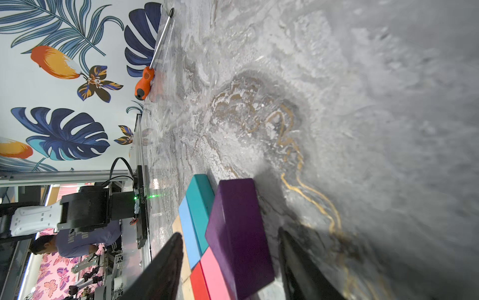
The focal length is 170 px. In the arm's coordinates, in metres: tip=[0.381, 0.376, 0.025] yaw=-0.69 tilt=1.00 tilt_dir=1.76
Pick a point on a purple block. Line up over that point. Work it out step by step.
Purple block: at (238, 228)
Spot straight below the gripper: (233, 242)
Gap right in the image ≈ 0.007 m
Gap up in the image ≈ 0.009 m
Image right, in the arm's axes = (cos(yaw), sin(yaw)) = (cos(-0.69), sin(-0.69)) = (0.771, -0.637)
Image up, in the arm's axes = (-sin(yaw), cos(yaw)) = (0.637, 0.771)
Move = gap right × image right + gap up × image up = 0.007 × (0.771, -0.637) + 0.009 × (0.637, 0.771) = (0.011, 0.002) m
Target = tip + move = (0.381, 0.376) + (0.011, 0.002) = (0.392, 0.378) m
Distance to move = √(0.011² + 0.002²) = 0.011 m
Lined up before moving (within 0.02 m)? 0.011 < 0.02, so yes
